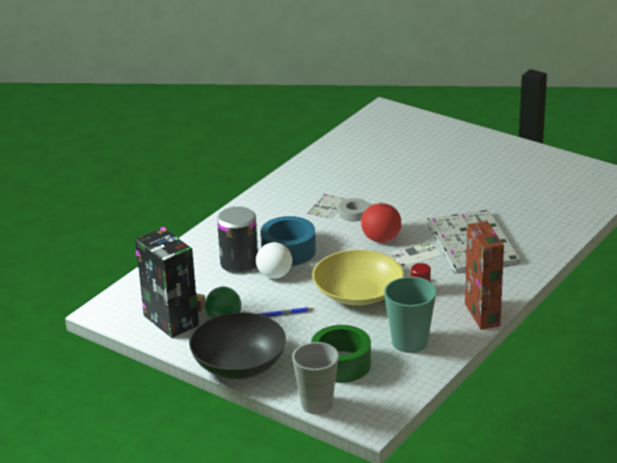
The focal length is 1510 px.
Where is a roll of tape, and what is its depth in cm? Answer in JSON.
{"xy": [349, 207], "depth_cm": 303.4}
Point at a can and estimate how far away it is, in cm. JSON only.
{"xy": [237, 239], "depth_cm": 280.7}
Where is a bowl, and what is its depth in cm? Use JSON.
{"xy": [237, 344], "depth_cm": 265.0}
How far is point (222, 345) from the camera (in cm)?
264.4
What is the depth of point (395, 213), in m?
2.90
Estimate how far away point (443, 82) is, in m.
5.57
